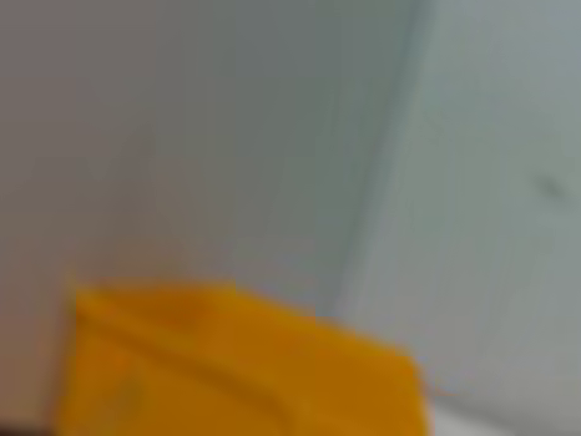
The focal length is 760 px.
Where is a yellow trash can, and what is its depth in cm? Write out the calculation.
Position in the image: (168, 360)
Edges: (69, 360), (409, 360)
Size in the image = 409 - 69 = 340 px
Real size ≈ 21.7 cm
Depth = focal length * real size / size in the image = 760 * 21.7 / 340 = 48.5 cm
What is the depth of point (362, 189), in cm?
82.5
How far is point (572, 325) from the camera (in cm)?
78.5
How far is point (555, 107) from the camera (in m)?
0.815
